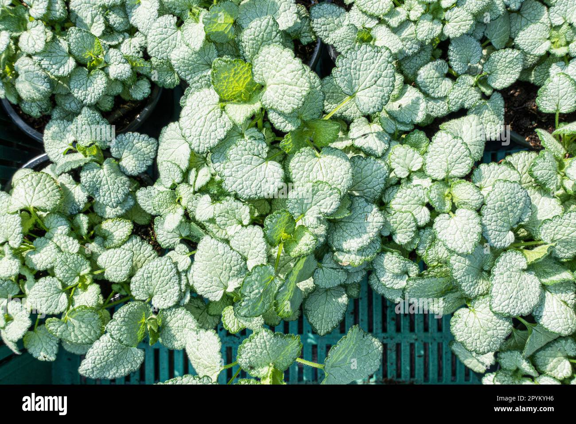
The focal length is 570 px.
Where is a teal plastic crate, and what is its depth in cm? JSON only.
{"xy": [370, 313], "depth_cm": 45.7}
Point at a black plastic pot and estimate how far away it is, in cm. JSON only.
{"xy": [31, 166], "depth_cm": 42.8}
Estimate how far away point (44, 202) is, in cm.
39.0
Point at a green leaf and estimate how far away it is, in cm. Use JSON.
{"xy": [366, 76], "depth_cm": 35.5}
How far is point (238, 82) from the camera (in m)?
0.343
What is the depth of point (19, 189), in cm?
39.0
